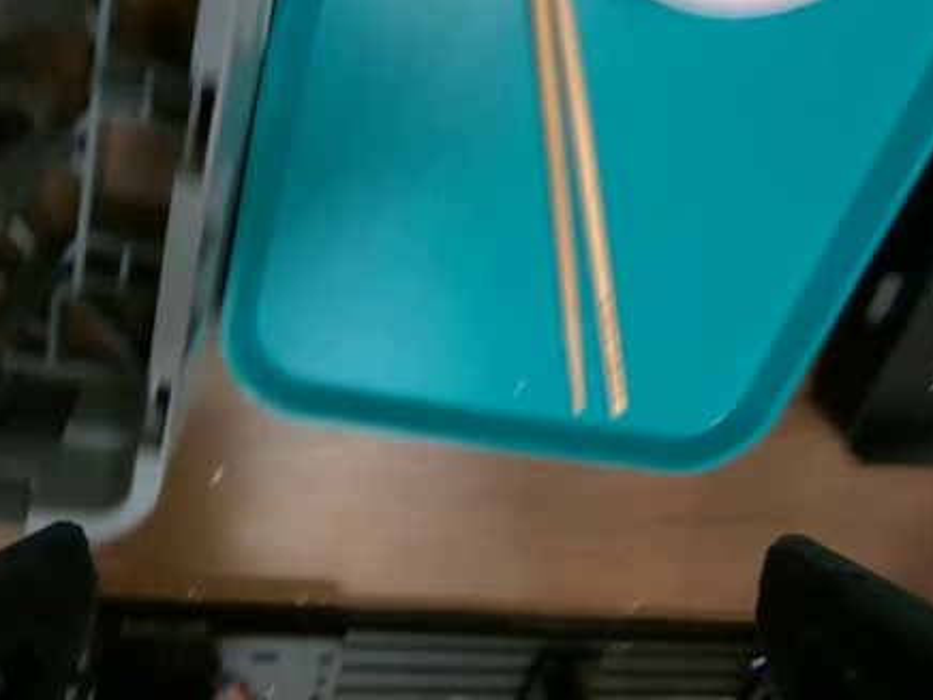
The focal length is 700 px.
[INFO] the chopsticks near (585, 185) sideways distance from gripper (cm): right: 7.1
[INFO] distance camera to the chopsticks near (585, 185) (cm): 31.7
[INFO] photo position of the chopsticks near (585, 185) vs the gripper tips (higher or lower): higher
